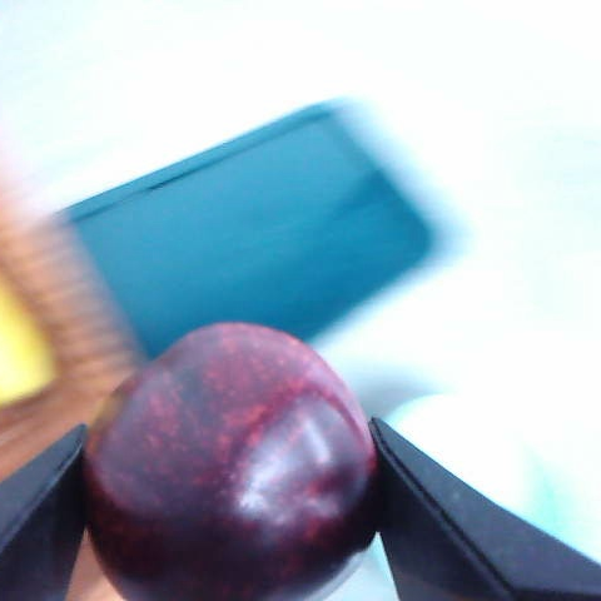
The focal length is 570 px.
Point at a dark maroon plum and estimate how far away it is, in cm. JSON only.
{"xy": [229, 463], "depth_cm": 9.1}
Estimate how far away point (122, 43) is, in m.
0.452
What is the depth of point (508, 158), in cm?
50.3
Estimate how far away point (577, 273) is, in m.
0.465
